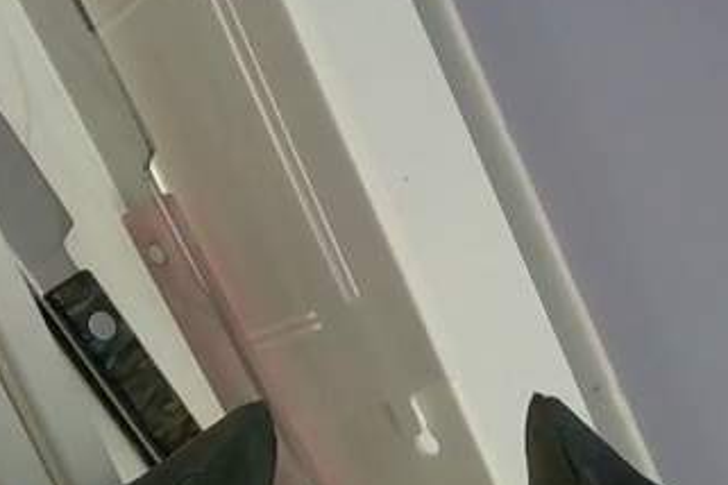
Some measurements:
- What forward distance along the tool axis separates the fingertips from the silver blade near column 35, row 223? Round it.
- Around 5 cm
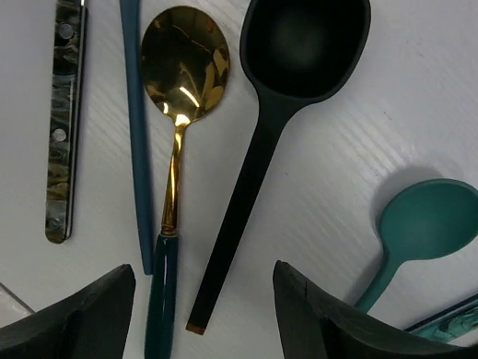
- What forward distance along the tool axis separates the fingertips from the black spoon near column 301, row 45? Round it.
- Around 6 cm
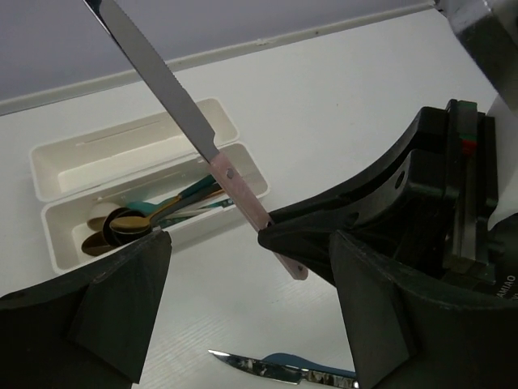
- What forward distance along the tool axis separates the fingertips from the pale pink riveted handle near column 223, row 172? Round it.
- Around 4 cm
